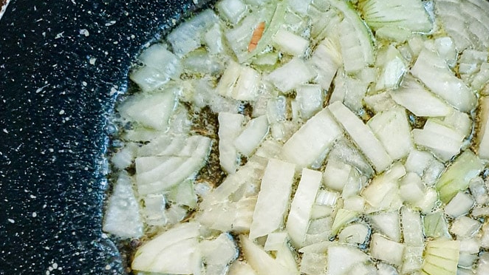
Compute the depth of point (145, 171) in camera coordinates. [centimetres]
40.9 cm.
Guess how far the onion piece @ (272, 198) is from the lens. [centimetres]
40.2 cm.
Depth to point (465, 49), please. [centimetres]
41.2 cm.
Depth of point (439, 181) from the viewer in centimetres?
40.8 cm.
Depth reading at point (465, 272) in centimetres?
40.9 cm.
